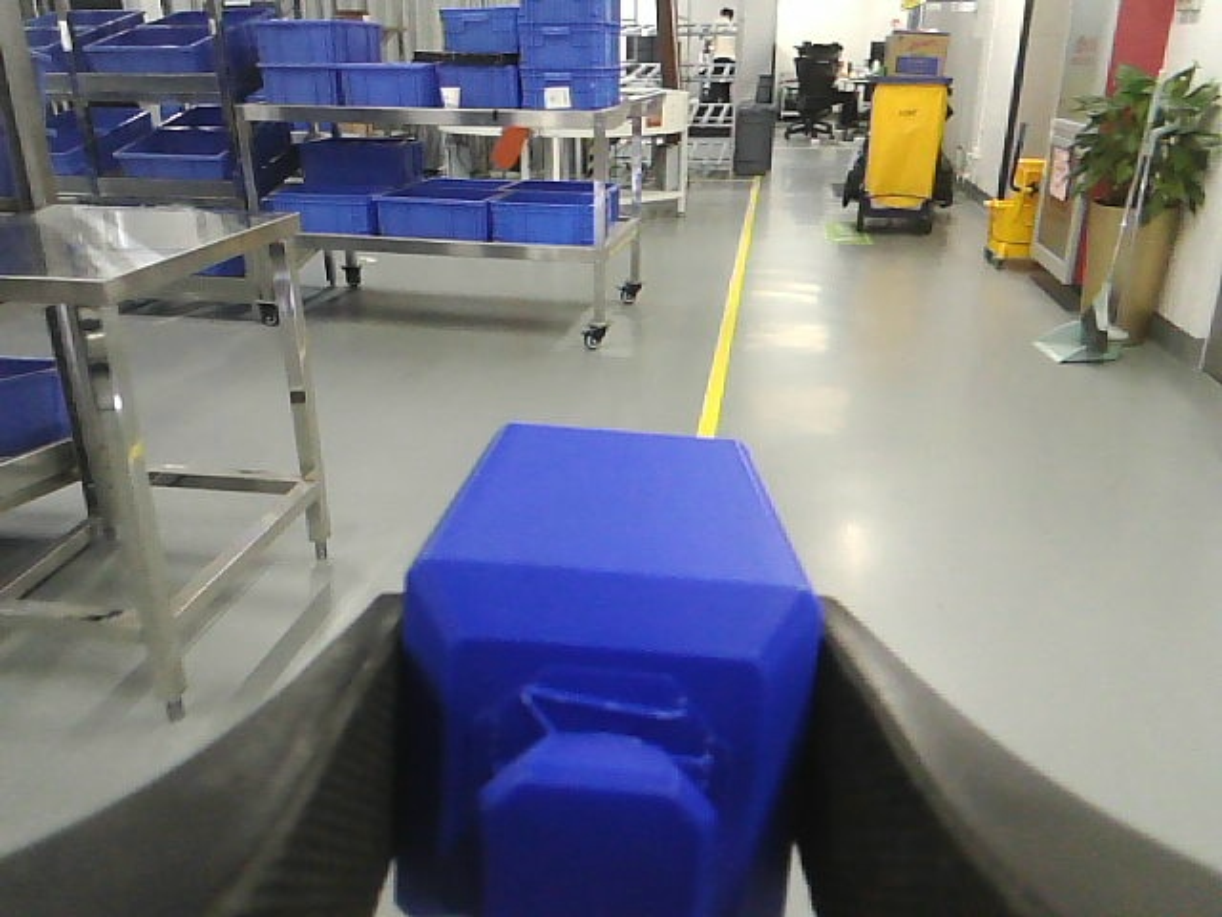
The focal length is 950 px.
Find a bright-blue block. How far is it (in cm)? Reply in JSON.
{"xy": [611, 629], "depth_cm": 10.3}
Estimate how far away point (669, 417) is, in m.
3.009
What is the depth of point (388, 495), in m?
2.470
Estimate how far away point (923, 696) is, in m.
0.096
